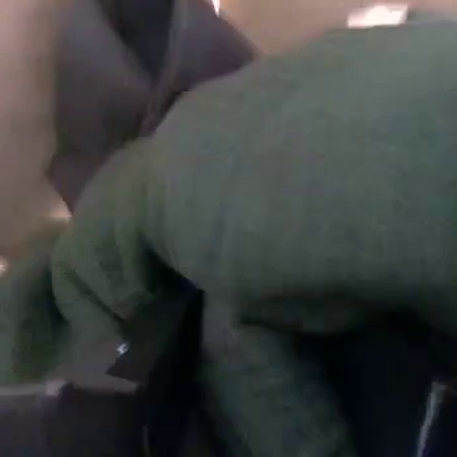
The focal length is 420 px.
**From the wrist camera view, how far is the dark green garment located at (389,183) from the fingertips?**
roughly 52 mm

